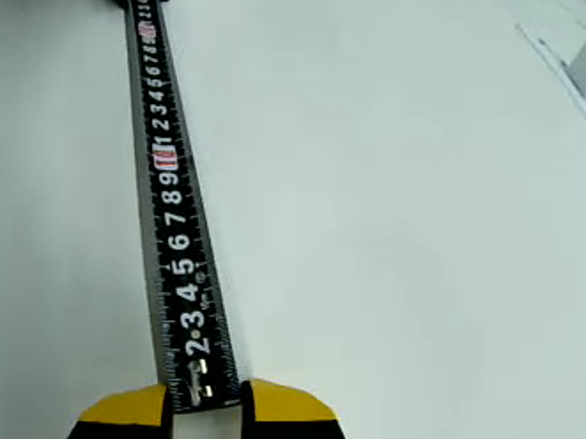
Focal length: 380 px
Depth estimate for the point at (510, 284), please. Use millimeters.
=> 169 millimeters from the camera.
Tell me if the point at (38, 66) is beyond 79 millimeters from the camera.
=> yes
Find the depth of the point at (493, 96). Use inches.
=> 8.9 inches.
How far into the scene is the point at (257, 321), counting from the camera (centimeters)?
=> Somewhere near 14.1 centimeters.
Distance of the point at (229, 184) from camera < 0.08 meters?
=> no
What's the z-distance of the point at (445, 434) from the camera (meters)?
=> 0.134 meters from the camera.
